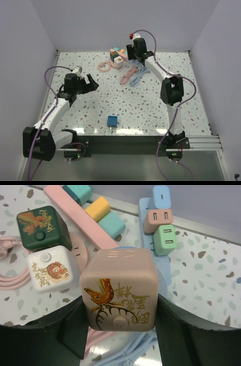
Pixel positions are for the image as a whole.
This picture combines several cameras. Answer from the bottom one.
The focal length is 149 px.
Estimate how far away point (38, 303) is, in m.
0.280
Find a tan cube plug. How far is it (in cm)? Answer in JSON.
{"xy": [119, 286], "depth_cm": 9.9}
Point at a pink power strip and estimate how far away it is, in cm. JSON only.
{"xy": [77, 213], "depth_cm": 25.5}
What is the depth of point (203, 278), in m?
0.304
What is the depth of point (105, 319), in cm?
11.4
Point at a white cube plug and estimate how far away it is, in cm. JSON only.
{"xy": [49, 269], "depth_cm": 20.1}
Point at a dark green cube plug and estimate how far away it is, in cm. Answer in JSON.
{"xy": [39, 226], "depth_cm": 20.6}
